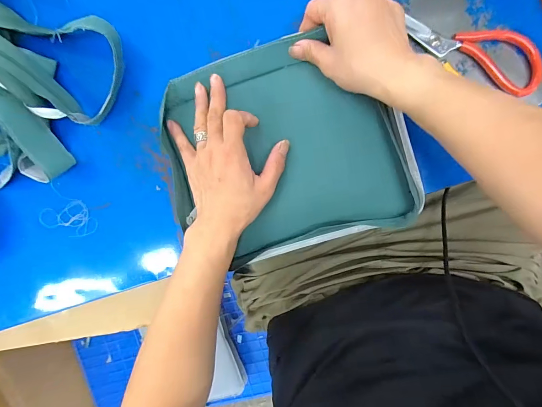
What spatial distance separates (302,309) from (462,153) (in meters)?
0.29

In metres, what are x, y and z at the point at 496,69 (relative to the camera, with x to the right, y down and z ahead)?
(0.252, -0.150, 0.310)

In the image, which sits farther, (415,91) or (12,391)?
(12,391)

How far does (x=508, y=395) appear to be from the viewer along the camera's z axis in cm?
19.3

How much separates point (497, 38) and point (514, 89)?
2.37 inches

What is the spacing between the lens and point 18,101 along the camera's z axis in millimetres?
373

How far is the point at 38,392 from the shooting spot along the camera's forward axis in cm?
79.4

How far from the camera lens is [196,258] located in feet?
1.08

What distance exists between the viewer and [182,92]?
363 mm

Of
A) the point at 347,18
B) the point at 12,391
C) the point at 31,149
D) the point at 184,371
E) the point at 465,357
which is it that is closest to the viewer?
the point at 465,357

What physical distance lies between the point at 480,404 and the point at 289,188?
0.27 meters

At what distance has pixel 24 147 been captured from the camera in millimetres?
381

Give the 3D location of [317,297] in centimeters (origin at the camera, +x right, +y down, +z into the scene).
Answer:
(6.7, 13.4, 41.1)

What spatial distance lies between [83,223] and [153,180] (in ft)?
0.41

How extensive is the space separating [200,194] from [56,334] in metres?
0.39

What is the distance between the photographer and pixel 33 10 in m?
0.40

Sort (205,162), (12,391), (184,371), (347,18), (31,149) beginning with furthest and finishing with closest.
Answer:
(12,391)
(31,149)
(205,162)
(184,371)
(347,18)

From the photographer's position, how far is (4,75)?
0.37 m

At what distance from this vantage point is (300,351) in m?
0.35

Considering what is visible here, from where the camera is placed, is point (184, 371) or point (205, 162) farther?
point (205, 162)

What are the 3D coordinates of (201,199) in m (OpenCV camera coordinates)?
(-0.081, -0.004, 0.351)

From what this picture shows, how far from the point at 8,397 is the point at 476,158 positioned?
40.54 inches

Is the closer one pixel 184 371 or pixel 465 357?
pixel 465 357
